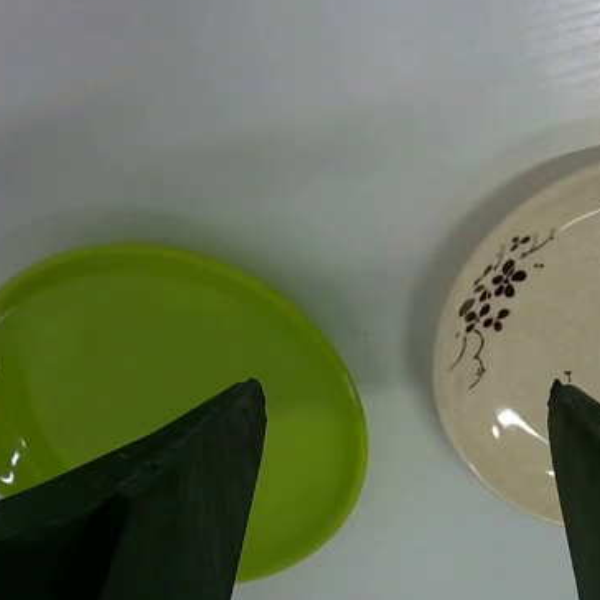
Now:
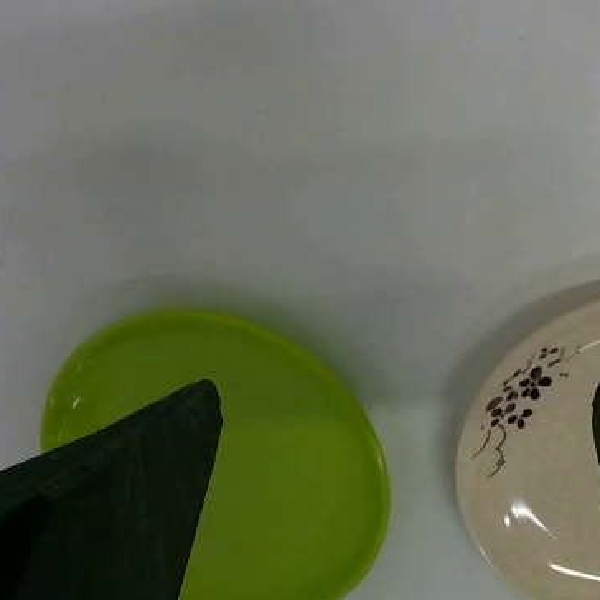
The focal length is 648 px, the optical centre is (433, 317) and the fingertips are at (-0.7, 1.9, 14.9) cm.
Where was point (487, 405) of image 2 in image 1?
[459, 309]
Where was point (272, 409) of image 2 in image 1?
[221, 345]
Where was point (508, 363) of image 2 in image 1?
[477, 259]
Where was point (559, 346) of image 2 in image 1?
[531, 234]
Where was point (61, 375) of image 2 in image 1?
out of view
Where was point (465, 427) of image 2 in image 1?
[439, 337]
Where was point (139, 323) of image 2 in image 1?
[49, 268]
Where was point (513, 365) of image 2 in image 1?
[483, 261]
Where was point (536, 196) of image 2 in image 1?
[488, 64]
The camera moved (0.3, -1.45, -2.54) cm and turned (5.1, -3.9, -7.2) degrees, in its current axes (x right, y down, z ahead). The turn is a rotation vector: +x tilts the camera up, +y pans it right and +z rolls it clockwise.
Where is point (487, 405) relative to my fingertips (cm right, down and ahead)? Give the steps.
Match in image 1: (459, 309)
Lens distortion: small
With the camera's turn undone = (459, 309) rotated by (-5.1, 3.9, 7.2) degrees = (501, 373)
Shift in y = 373 - 405 = -32 px
Pixels from centre = 373 - 317 = 56 px
Depth = (focal length × move down - pixels from centre × move ahead) / shift = (648 × (-1.45) - 56 × (-2.54)) / (-32) = (-939.6 - (-142.24)) / (-32) = -797.36 / (-32) = 24.9 cm
Right of the camera = (x - centre x) × depth / focal length = (487 - 433) × 24.9 / 648 = 2.1 cm
Down from the camera = (y - centre y) × depth / focal length = (405 - 317) × 24.9 / 648 = 3.4 cm
From the fingertips = (right, down, depth) - fingertips = (2.1, 3.4, 24.9) - (-0.7, 1.9, 14.9) = (2.8, 1.5, 10.0) cm
If I closed now, would that point be between the fingertips? no
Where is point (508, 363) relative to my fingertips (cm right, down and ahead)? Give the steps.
Match in image 1: (477, 259)
Lens distortion: small
With the camera's turn undone = (477, 259) rotated by (-5.1, 3.9, 7.2) degrees = (525, 325)
Shift in y = 325 - 363 = -38 px
Pixels from centre = 325 - 317 = 8 px
Depth = (focal length × move down - pixels from centre × move ahead) / shift = (648 × (-1.45) - 8 × (-2.54)) / (-38) = (-939.6 - (-20.32)) / (-38) = -919.28 / (-38) = 24.2 cm
Right of the camera = (x - centre x) × depth / focal length = (508 - 433) × 24.2 / 648 = 2.8 cm
Down from the camera = (y - centre y) × depth / focal length = (363 - 317) × 24.2 / 648 = 1.7 cm
From the fingertips = (right, down, depth) - fingertips = (2.8, 1.7, 24.2) - (-0.7, 1.9, 14.9) = (3.5, -0.2, 9.3) cm
If I closed now, would that point be between the fingertips? no
